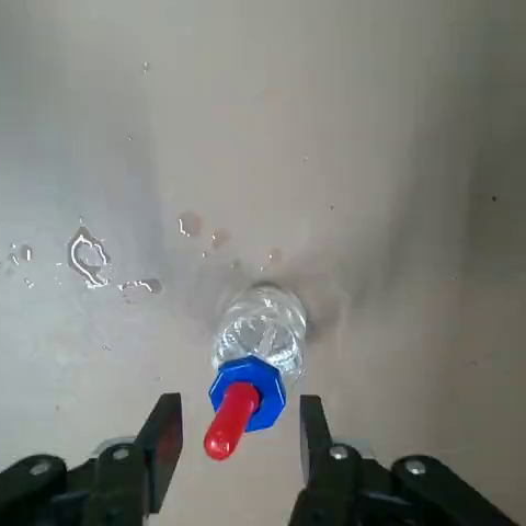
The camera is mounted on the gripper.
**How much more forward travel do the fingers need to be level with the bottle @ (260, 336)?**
7.4 cm

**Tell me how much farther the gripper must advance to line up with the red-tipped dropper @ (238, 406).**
2.2 cm

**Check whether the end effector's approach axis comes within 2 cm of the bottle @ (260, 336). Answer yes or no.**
yes

